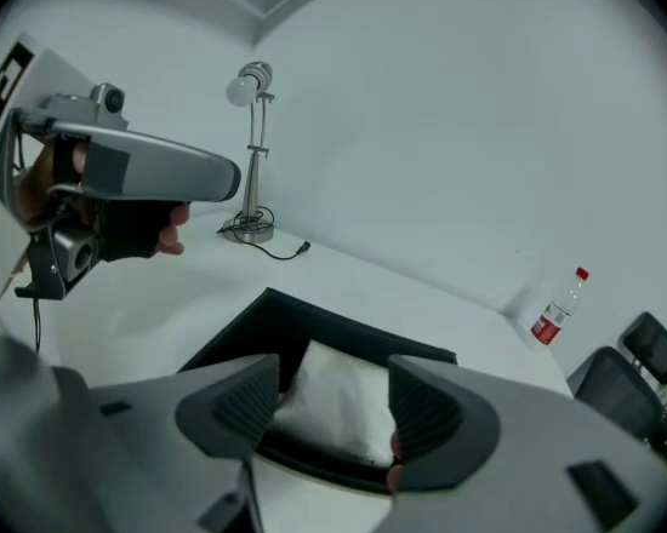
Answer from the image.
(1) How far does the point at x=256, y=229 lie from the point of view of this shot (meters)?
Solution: 0.478 meters
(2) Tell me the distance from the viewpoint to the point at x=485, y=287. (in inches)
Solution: 16.5 inches
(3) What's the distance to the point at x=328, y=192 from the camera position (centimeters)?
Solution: 51.3 centimeters
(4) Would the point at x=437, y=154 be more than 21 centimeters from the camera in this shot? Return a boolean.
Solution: true
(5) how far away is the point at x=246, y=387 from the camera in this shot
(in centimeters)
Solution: 6.3 centimeters
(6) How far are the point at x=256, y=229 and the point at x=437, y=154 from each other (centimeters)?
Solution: 50.3 centimeters
